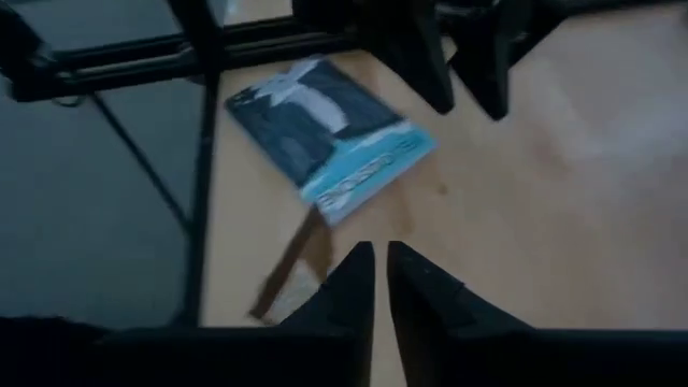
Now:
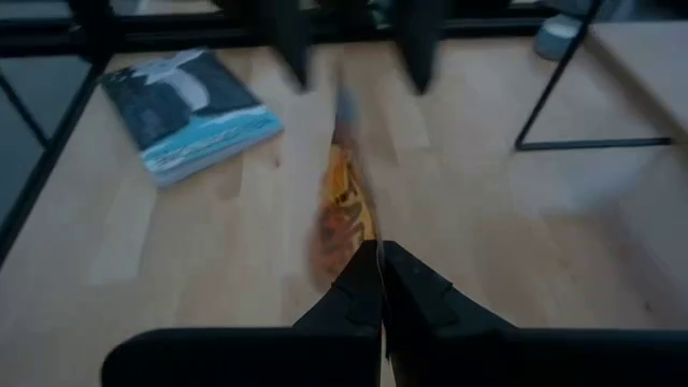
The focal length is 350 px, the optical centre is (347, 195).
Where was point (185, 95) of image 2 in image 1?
[318, 115]
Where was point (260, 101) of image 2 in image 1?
[401, 115]
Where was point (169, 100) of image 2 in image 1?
[303, 123]
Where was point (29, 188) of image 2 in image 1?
[196, 237]
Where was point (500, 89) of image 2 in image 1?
[663, 75]
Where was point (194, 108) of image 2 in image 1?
[333, 130]
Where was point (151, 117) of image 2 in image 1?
[292, 146]
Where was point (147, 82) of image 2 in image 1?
[273, 103]
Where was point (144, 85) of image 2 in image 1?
[270, 107]
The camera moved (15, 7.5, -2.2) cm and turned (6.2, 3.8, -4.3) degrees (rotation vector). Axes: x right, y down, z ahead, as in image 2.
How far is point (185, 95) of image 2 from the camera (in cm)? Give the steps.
Same point in image 1: (318, 115)
Lens distortion: small
Without the rotation = (318, 115) rotated by (-6.2, -3.8, 4.3) degrees = (300, 151)
Disparity in x = 300 - 185 = 115 px
Pixels from centre = 300 - 347 = -47 px
Depth = (focal length * move right - pixels from centre * move ahead) / disparity = (350 * 15 - (-47) * (-2.2)) / 115 = (5250 - 103.4) / 115 = 5146.6 / 115 = 44.8 cm
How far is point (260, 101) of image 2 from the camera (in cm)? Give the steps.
Same point in image 1: (401, 115)
Lens distortion: small
Without the rotation = (401, 115) rotated by (-6.2, -3.8, 4.3) degrees = (381, 158)
Disparity in x = 381 - 260 = 121 px
Pixels from centre = 381 - 347 = 34 px
Depth = (focal length * move right - pixels from centre * move ahead) / disparity = (350 * 15 - 34 * (-2.2)) / 121 = (5250 - (-74.8)) / 121 = 5324.8 / 121 = 44.0 cm
